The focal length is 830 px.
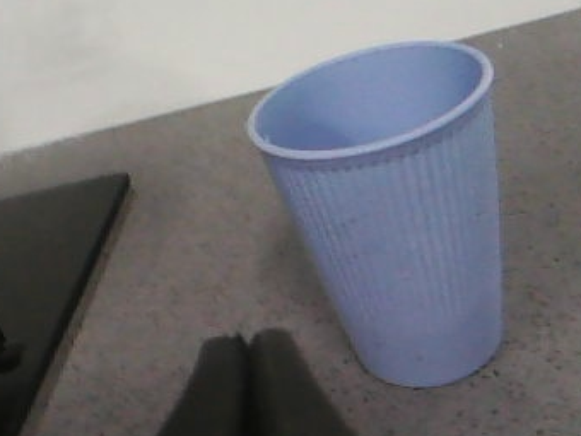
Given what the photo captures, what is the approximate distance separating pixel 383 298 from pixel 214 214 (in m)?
0.20

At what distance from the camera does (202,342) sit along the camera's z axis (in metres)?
0.36

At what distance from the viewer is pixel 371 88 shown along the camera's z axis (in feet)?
1.02

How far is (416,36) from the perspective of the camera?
585 mm

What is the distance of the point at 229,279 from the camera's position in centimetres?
40.0

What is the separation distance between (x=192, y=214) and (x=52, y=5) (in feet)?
0.69

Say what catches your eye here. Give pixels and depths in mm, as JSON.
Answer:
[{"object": "pale blue cup", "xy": [395, 212], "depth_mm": 254}]

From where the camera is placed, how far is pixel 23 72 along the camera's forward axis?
1.961ft

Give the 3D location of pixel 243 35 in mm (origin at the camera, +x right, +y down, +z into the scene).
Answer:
(-33, -129, 584)

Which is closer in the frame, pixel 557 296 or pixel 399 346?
pixel 399 346

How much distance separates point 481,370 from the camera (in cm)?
30.6

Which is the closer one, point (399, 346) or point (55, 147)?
point (399, 346)

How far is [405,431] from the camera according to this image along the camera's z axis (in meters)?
0.29

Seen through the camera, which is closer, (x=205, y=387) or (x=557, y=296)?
(x=205, y=387)

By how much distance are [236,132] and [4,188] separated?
16.5cm

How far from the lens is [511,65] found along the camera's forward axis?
1.649ft

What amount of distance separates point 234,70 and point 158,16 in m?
0.07

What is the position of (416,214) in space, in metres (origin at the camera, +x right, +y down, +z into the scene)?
(0.038, -0.001, 0.256)
